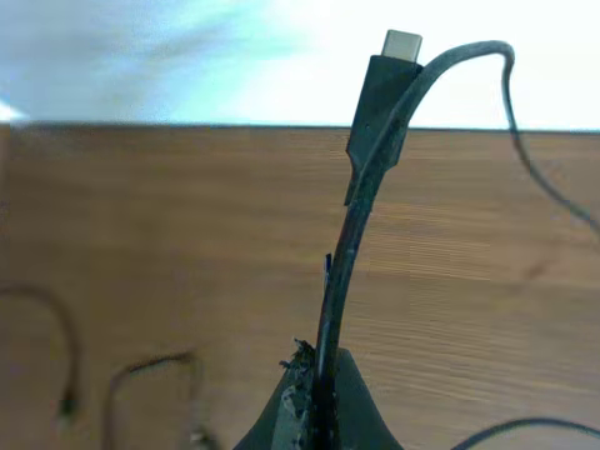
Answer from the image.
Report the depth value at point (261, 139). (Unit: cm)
That's 45.1 centimeters.
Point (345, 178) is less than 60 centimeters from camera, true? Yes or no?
yes
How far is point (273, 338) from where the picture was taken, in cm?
The camera is 39.1 centimeters from point (273, 338).
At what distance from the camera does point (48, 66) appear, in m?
Estimated at 0.396 meters.
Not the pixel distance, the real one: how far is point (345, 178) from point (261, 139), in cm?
About 10.6 centimeters.
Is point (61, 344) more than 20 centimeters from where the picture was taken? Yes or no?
yes
